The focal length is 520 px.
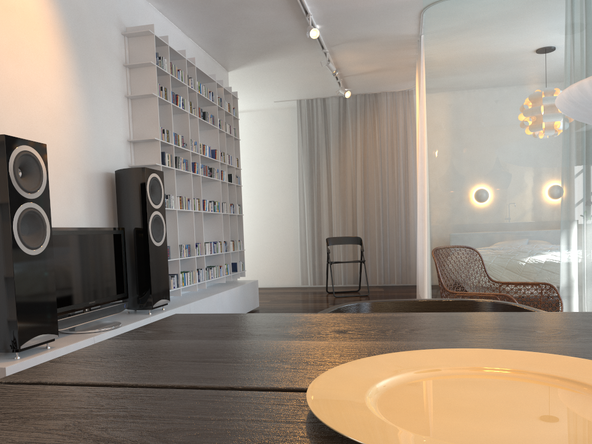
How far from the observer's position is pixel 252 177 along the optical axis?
27.1ft

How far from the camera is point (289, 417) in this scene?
483mm

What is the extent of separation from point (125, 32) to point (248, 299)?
2.81 meters

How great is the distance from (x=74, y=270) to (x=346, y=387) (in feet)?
8.98

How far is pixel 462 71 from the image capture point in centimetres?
446

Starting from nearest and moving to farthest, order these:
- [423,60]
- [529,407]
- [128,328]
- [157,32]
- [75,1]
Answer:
1. [529,407]
2. [128,328]
3. [75,1]
4. [157,32]
5. [423,60]

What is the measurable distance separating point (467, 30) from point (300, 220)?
3.90 meters

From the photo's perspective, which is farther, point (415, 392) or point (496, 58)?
point (496, 58)

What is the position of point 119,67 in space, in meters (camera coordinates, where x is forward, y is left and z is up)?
(3.92, 1.30, 1.13)

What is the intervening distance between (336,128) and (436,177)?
3.39 meters

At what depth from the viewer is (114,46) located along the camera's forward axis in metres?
3.88

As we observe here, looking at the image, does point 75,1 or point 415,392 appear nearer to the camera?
point 415,392

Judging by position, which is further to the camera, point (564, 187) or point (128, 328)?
point (564, 187)

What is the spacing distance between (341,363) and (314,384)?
0.50ft

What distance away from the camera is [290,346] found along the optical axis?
31.1 inches

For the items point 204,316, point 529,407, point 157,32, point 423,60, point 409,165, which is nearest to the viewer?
point 529,407

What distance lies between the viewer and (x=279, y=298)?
265 inches

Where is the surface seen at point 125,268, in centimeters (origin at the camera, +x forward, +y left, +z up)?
(346, 114, -31)

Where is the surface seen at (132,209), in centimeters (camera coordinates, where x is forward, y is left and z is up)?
(355, 111, 8)

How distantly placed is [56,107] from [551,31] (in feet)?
12.4

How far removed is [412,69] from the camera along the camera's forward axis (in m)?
6.55

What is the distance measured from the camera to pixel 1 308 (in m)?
2.31

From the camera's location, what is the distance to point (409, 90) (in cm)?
751
